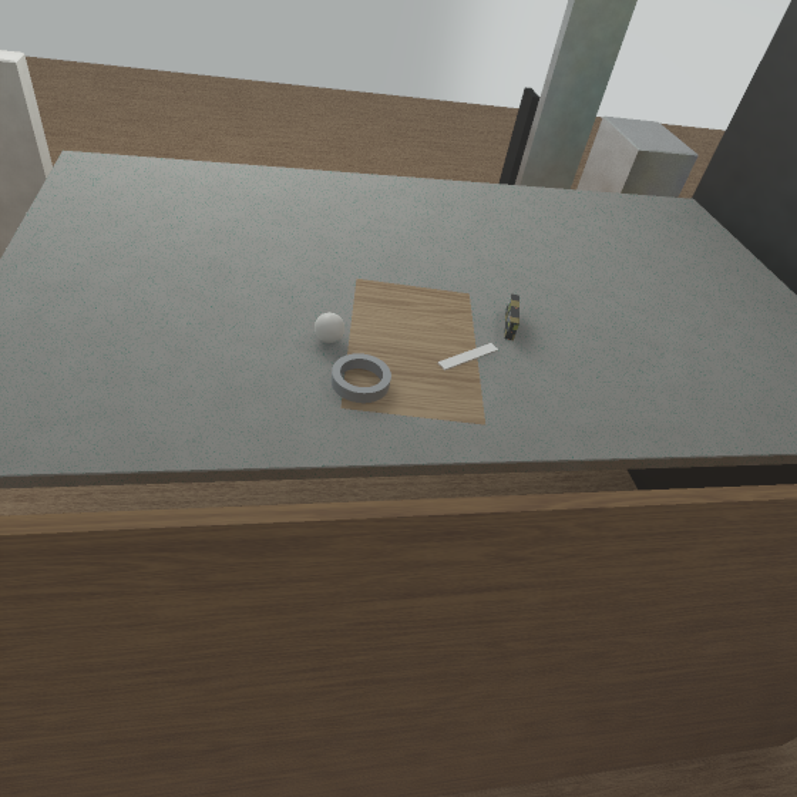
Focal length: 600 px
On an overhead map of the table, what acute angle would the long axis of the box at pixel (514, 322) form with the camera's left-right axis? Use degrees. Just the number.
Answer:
81
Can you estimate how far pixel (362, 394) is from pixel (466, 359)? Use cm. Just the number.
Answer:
24.6
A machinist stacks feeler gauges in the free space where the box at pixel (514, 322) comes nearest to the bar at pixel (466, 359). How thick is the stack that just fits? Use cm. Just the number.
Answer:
4.0
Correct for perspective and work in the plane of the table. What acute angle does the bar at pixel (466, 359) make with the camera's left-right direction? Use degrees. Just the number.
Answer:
35
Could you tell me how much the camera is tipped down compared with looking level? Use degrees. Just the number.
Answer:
43
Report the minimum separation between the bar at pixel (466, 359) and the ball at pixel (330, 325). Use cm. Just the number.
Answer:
18.6
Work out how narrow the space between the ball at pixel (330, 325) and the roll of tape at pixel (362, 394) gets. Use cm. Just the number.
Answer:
5.0
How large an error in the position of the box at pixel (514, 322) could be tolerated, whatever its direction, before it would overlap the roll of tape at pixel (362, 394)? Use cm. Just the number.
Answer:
28.8
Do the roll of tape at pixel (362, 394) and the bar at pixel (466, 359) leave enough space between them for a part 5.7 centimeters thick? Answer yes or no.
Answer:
Yes
